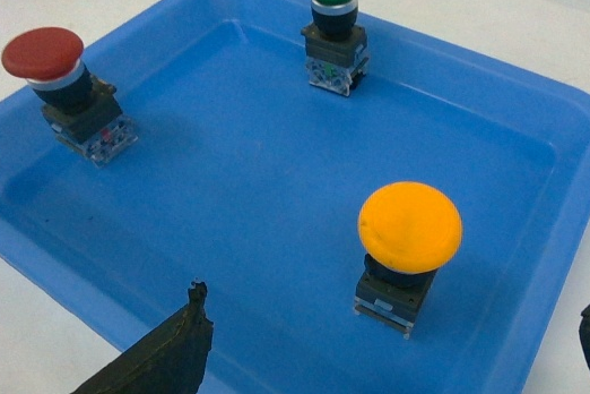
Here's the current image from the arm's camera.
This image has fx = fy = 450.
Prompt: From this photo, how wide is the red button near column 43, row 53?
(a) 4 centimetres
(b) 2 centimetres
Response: (a) 4 centimetres

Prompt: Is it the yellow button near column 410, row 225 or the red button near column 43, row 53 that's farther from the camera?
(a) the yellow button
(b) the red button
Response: (b) the red button

